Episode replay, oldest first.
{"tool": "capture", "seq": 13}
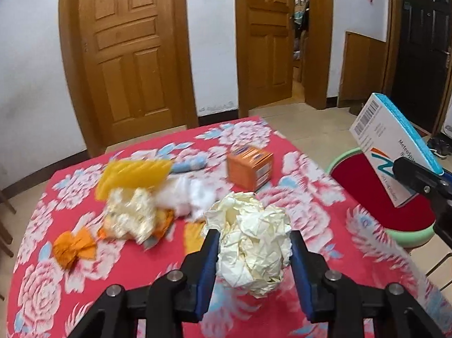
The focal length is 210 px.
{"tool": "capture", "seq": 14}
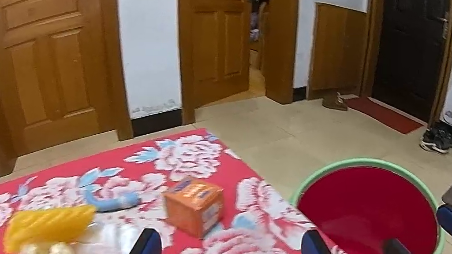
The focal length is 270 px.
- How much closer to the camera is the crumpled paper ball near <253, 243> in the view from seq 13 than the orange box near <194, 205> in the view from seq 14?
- 16 centimeters
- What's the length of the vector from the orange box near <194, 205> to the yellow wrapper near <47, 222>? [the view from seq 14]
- 14 centimeters
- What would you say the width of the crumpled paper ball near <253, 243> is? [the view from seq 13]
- 4 centimeters
